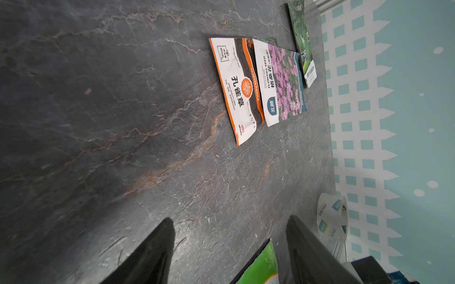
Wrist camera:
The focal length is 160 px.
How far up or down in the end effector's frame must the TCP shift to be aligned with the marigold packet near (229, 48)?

Move 91 millimetres up.

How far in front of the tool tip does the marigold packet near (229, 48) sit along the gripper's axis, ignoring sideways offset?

I'd say 142 millimetres.

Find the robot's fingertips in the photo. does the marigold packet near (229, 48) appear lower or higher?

In the photo, the marigold packet near (229, 48) appears higher than the robot's fingertips.

